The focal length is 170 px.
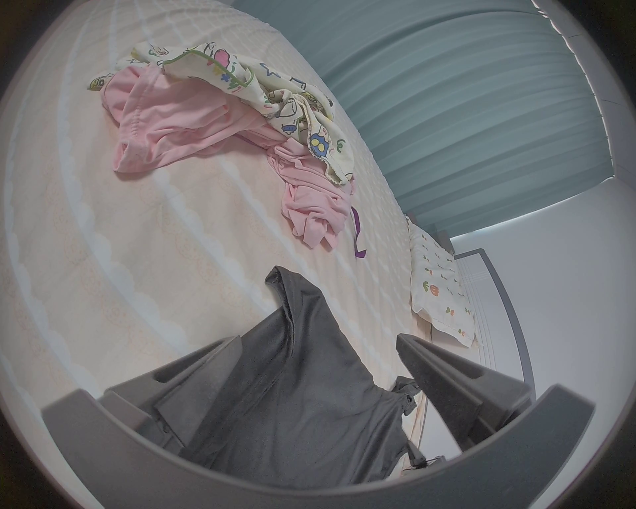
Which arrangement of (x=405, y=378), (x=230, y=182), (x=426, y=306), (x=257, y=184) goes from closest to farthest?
(x=230, y=182), (x=257, y=184), (x=405, y=378), (x=426, y=306)

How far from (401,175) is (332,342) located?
4.573 feet

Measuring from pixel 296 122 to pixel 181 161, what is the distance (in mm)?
144

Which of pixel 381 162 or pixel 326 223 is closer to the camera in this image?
pixel 326 223

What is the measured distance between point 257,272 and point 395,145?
1.396 meters

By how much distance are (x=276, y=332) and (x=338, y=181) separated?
0.206 m

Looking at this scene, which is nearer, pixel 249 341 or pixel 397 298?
pixel 249 341

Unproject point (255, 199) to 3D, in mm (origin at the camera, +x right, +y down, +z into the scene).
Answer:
(-75, -67, 196)

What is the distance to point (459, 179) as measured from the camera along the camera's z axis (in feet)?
3.309

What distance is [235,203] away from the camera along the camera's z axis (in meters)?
0.173

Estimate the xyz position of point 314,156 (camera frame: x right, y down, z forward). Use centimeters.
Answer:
(-0.4, -13.3, 21.5)

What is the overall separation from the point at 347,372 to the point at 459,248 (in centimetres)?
137.0

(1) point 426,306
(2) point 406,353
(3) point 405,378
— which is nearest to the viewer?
(2) point 406,353

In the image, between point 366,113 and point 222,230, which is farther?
point 366,113

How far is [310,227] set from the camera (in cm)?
21.8

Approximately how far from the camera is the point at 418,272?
0.648 meters

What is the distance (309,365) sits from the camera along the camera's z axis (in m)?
0.176

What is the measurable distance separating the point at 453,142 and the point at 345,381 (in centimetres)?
150.9

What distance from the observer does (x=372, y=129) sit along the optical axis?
1.086 meters

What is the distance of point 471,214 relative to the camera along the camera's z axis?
110.3 cm

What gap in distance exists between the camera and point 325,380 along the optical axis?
18.5cm

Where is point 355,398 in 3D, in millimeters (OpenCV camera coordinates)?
(60, 224, 214)

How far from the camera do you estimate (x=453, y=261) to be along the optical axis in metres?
0.920
